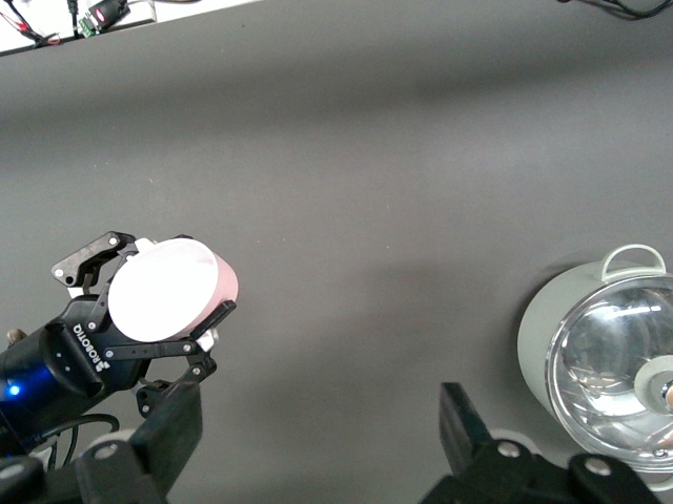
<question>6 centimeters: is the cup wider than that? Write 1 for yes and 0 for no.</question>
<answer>1</answer>
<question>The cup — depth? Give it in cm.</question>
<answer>about 31.4 centimeters</answer>
